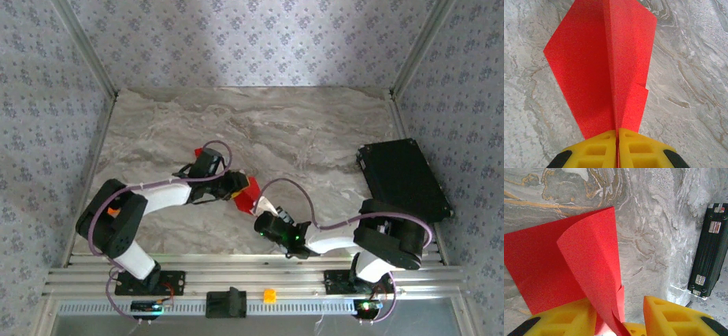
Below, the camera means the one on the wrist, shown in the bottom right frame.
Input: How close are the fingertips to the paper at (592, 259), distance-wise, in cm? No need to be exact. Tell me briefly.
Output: The distance from the fingertips to the paper at (592, 259) is 4 cm.
